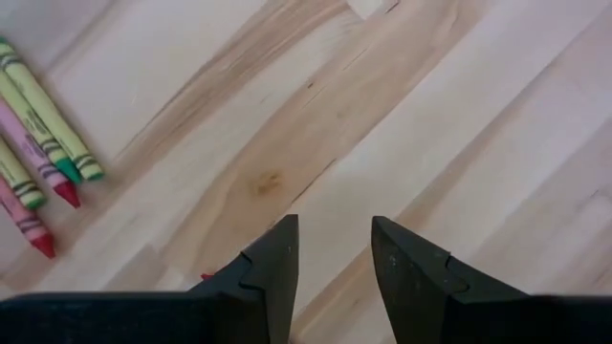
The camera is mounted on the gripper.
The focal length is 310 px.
Is the pink crayon at (58, 182) less than 10cm away from the gripper tips or not?
no
